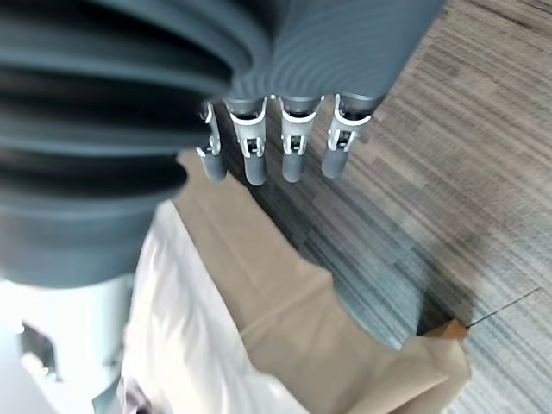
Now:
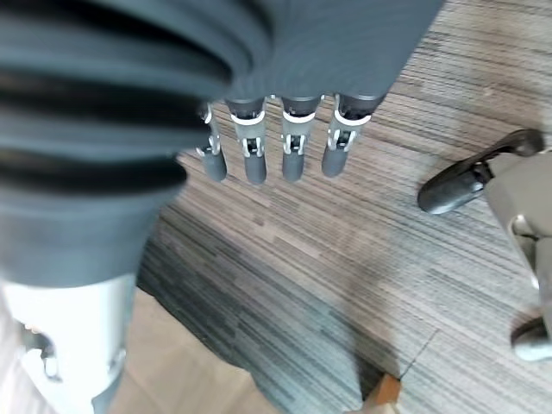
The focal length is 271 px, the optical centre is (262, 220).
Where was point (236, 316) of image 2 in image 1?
[305, 234]
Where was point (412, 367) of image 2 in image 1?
[489, 319]
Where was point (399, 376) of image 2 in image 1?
[469, 324]
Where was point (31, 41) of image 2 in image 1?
on the gripper
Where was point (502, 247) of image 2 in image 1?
out of view
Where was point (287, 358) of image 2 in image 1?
[347, 282]
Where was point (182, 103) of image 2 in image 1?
on the gripper
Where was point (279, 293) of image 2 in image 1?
[359, 218]
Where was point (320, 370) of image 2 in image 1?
[379, 300]
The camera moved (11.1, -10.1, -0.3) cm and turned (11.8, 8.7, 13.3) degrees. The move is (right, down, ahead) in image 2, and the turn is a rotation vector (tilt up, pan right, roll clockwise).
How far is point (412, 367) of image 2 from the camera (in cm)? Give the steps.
In image 1: (489, 319)
Lens distortion: small
With the camera's turn undone = (489, 319) rotated by (-11.8, -8.7, -13.3) degrees = (462, 321)
Shift in x = 462 - 412 = 50 px
Pixels from centre = 462 - 262 = 200 px
Depth = (focal length × move right - pixels from centre × move ahead) / shift = (271 × 11.1 - 200 × (-0.3)) / 50 = (3008.1 - (-60)) / 50 = 3068.1 / 50 = 61.4 cm
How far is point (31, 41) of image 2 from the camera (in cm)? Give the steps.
In image 1: it moves with the camera, so can't triangulate
Depth by eye ≈ 4.0 cm
